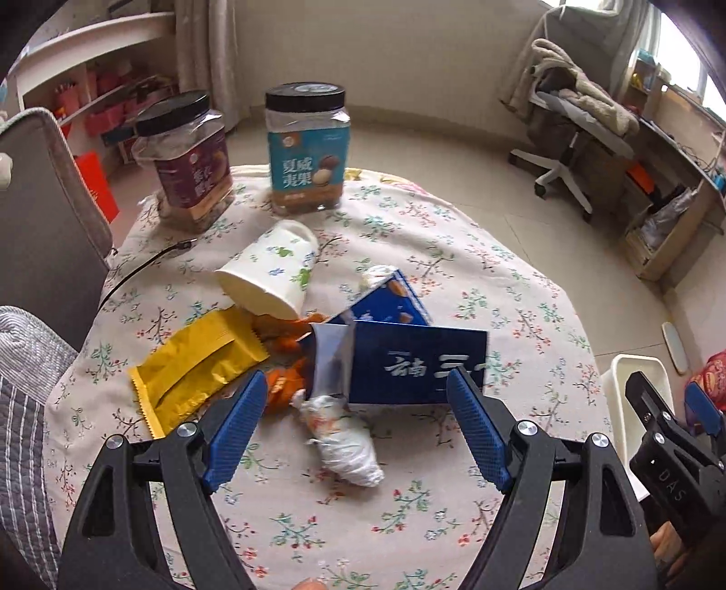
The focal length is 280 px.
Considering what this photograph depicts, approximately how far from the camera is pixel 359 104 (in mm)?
1227

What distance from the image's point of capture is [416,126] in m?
1.321

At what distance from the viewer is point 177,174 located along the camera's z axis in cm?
23.5

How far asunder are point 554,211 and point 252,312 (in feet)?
4.409

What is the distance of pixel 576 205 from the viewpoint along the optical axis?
1.134 meters

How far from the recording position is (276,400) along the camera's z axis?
19.7 centimetres

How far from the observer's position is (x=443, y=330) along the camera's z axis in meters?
0.188

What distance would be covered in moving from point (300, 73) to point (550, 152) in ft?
4.773

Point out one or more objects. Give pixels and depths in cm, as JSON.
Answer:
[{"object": "yellow wrapper", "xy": [200, 363], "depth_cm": 20.2}, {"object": "dark blue box", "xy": [409, 368], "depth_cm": 18.3}, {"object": "crumpled white wad", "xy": [345, 440], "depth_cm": 17.7}, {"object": "round tabletop", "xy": [477, 254], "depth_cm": 33.2}, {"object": "teal-labelled jar", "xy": [309, 150], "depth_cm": 27.8}, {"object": "paper cup", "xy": [272, 277], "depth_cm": 22.4}]

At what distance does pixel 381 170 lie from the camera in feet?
3.231

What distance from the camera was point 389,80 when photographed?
110.6 cm

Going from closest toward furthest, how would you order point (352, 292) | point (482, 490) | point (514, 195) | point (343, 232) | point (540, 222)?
point (482, 490) → point (352, 292) → point (343, 232) → point (540, 222) → point (514, 195)

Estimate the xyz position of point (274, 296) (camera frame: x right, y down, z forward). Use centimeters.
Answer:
(-6.7, -0.4, 21.8)

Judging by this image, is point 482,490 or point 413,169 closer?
point 482,490

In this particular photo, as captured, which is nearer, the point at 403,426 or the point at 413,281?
the point at 403,426

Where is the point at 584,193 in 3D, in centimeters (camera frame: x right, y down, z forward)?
(135.3, -64.1, 116.4)

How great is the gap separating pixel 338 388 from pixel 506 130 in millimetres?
1785

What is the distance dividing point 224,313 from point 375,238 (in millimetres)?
195
